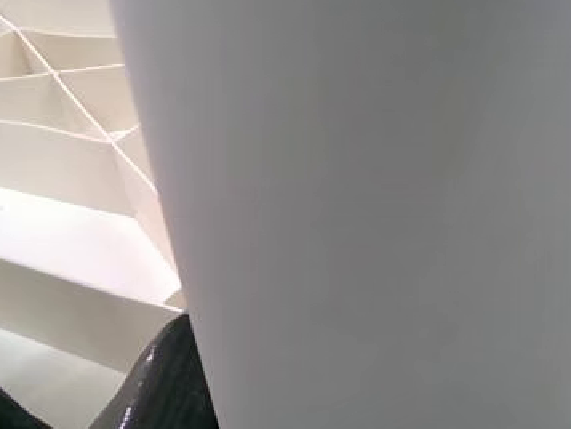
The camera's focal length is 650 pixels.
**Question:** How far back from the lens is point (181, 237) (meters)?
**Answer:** 0.055 m

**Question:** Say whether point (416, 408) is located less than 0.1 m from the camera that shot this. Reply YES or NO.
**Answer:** YES

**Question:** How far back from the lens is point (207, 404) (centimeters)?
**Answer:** 6.1 cm

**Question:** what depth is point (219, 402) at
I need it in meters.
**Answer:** 0.059 m

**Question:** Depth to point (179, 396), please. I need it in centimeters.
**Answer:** 6.1 cm

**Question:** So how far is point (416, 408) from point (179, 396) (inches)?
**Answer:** 0.9 in

